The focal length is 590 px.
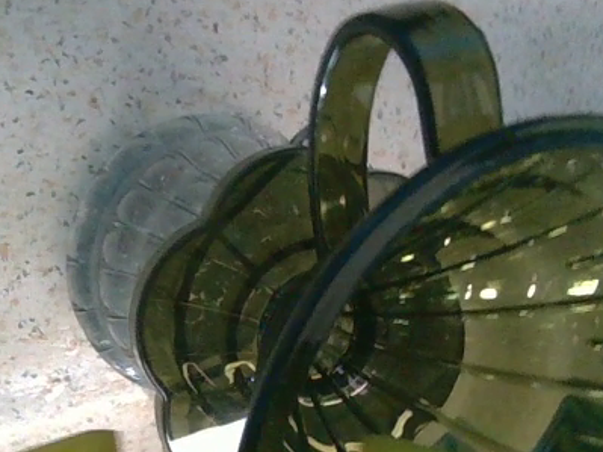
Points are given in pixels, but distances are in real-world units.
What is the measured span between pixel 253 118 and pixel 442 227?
0.459 ft

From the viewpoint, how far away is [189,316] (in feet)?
0.46

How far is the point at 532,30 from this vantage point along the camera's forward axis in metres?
0.31

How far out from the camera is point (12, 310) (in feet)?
0.69

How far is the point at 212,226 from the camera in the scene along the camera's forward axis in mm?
139

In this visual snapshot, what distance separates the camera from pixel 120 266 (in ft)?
0.74

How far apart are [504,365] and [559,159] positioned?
0.07m

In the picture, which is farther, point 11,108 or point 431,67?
point 11,108

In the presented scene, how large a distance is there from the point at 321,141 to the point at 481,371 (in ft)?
0.23

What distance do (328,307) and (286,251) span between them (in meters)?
0.07

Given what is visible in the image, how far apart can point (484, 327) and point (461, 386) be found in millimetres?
17

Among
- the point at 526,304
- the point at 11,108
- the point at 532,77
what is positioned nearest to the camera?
the point at 526,304

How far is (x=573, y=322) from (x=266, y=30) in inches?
6.60

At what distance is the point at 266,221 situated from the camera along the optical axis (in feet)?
0.47

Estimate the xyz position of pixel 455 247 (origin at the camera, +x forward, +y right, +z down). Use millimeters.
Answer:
(129, 32, 5)

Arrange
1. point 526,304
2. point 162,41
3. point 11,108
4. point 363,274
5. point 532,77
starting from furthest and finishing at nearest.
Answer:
1. point 532,77
2. point 162,41
3. point 11,108
4. point 526,304
5. point 363,274

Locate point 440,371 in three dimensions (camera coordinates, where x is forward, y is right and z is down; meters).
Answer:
(0.149, 0.034, 0.036)

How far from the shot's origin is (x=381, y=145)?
278 mm

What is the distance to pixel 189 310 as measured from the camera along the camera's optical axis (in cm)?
13.9

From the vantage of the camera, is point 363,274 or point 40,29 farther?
point 40,29

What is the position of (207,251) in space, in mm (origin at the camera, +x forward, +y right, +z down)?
(139, -22, 6)

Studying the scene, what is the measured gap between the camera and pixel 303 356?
0.07 metres
